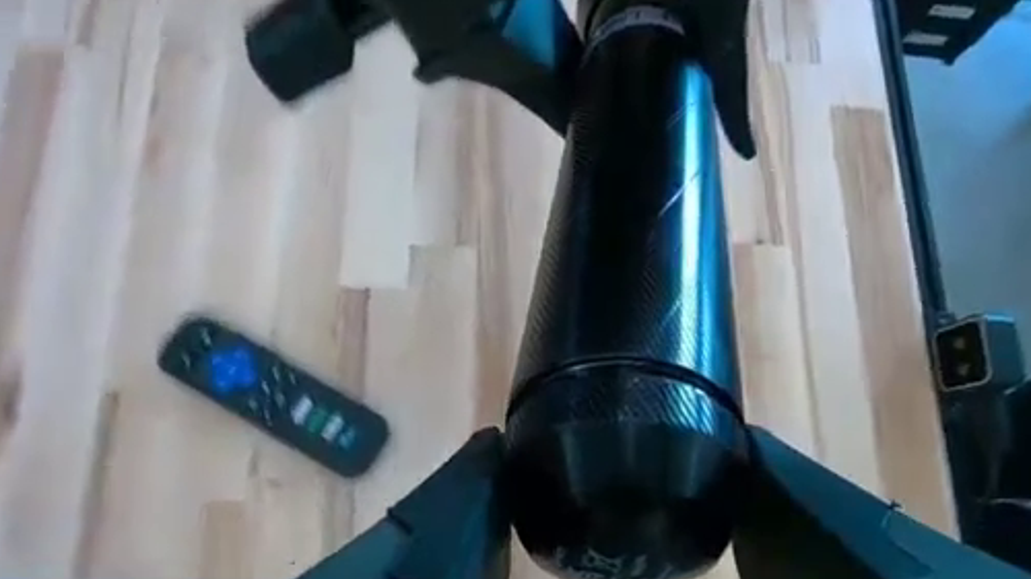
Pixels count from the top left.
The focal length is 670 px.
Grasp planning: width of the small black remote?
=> 4 centimeters
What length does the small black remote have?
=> 14 centimeters
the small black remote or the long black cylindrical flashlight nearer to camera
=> the long black cylindrical flashlight
